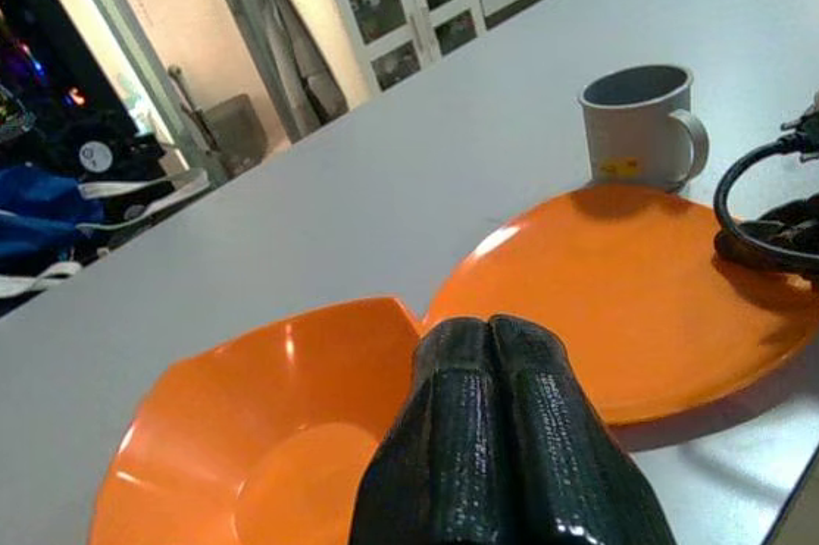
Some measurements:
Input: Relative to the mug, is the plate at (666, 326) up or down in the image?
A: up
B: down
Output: B
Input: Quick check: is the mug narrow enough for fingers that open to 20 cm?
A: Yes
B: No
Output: A
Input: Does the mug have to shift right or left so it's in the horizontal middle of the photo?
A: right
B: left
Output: B
